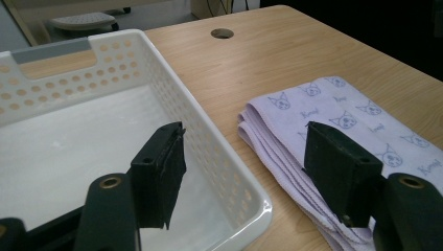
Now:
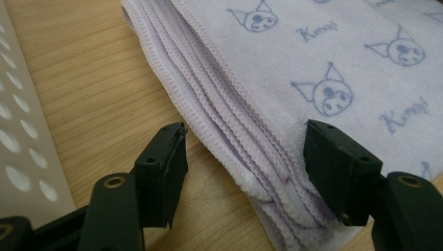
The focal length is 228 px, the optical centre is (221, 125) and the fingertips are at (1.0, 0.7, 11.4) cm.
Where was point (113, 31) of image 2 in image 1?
[230, 137]
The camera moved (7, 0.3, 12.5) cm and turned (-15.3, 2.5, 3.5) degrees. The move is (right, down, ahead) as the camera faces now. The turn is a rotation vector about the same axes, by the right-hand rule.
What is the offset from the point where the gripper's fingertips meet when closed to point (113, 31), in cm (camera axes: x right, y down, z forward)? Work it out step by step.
Match in image 1: (230, 137)
Lens distortion: small
Without the rotation = (230, 137) rotated by (15.3, -2.5, -3.5) degrees = (219, 75)
Shift in x = 219 - 113 = 106 px
Pixels from centre = 219 - 221 = -2 px
Depth = (focal length * move right - pixels from centre * move ahead) / shift = (228 * 7 - (-2) * 12.5) / 106 = (1596 - (-25)) / 106 = 1621 / 106 = 15.3 cm
Right of the camera ~ -7.4 cm
Down from the camera ~ -6.4 cm
Offset = (right, down, depth) - fingertips = (-7.4, -6.4, 15.3) - (1.0, 0.7, 11.4) = (-8.4, -7.1, 3.9) cm
Is that point where the fingertips would close? no
